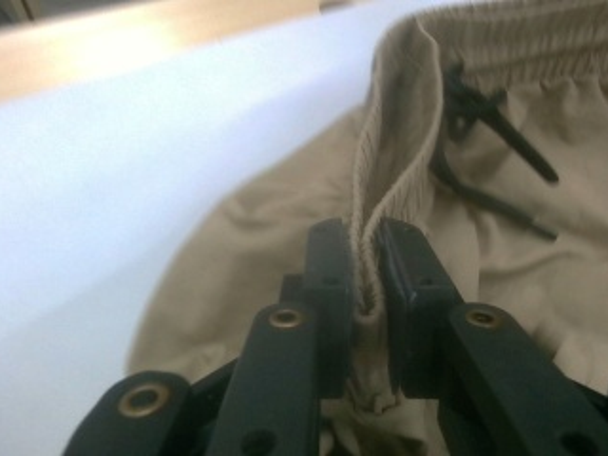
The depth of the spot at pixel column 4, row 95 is 10.9 in.
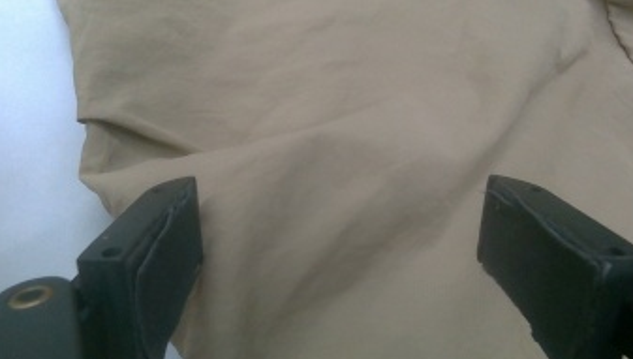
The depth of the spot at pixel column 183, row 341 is 4.1 in.
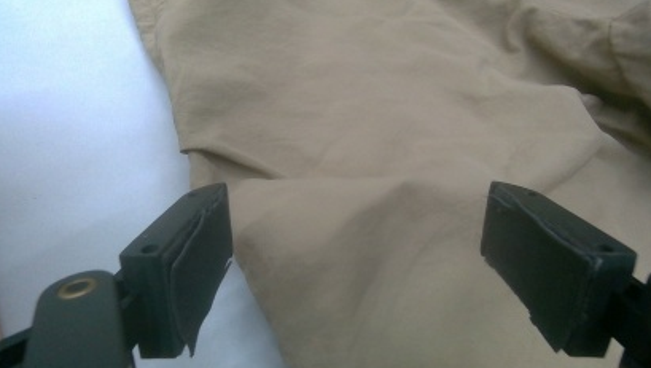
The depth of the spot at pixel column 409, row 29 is 9.8 in.
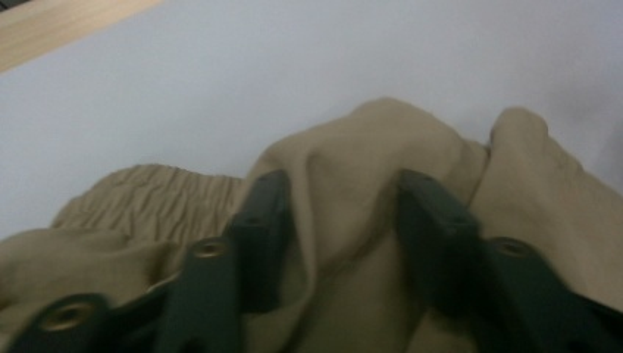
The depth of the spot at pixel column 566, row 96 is 8.3 in.
